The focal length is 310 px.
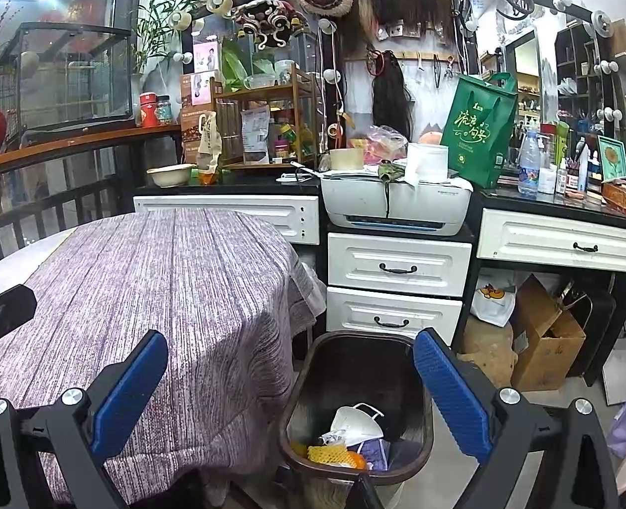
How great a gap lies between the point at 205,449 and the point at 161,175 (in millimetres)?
1006

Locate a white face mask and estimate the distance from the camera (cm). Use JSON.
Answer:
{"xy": [356, 421], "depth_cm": 59.8}

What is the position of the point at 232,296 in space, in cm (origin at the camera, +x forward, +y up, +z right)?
(37.6, -5.3, -10.2)

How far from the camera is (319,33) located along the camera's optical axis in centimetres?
96.0

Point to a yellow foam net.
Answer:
(331, 453)

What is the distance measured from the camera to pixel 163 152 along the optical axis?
1471 mm

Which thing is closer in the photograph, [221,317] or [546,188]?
[221,317]

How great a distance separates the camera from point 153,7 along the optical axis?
3.428 feet

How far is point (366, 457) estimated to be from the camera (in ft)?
1.771

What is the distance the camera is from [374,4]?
0.862 meters

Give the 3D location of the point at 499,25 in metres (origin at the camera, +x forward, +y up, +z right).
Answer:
(0.818, 0.934, 0.800)

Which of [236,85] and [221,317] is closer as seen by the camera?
[221,317]

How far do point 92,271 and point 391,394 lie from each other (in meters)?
0.627

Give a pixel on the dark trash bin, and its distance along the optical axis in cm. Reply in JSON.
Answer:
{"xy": [421, 444], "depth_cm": 35.0}

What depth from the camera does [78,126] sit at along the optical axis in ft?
2.748

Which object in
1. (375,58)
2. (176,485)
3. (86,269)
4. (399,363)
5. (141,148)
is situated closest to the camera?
(176,485)

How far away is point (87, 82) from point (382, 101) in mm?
1479

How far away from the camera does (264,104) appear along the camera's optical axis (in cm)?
104.3

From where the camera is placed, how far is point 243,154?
1.201 m

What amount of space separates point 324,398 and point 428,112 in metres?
1.049
